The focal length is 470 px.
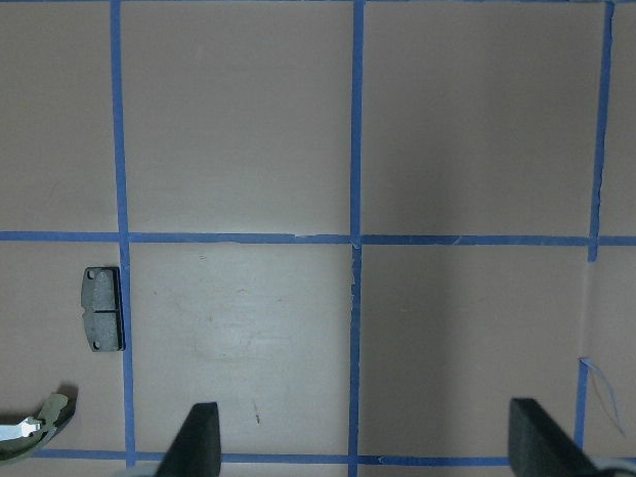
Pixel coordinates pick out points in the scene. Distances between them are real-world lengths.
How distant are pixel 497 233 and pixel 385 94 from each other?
0.181 meters

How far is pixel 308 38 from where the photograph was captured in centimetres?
46.9

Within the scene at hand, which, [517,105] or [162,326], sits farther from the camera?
[162,326]

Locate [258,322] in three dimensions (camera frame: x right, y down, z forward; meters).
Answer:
(-0.062, 0.089, 0.498)

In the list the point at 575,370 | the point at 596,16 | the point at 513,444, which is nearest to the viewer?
the point at 513,444

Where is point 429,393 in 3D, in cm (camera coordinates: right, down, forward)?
(11.8, 16.4, 50.1)

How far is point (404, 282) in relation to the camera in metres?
0.490

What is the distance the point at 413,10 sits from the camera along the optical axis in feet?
1.521

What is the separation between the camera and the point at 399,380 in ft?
1.641

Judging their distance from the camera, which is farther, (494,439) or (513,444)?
(494,439)

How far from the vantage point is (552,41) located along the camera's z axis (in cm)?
46.3

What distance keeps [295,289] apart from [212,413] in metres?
0.353

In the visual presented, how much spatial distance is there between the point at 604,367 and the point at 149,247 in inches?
19.39

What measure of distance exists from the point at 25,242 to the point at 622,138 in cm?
61.7

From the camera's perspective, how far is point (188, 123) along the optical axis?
0.480m

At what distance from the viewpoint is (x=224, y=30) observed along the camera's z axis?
18.50 inches

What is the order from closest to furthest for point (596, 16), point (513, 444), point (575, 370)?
point (513, 444) → point (596, 16) → point (575, 370)

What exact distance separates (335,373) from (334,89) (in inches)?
11.50

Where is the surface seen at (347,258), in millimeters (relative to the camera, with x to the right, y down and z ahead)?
(31, 21, 489)

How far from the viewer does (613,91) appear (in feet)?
1.529

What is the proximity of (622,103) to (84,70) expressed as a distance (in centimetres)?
53.6

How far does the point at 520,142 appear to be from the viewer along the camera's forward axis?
0.473 m
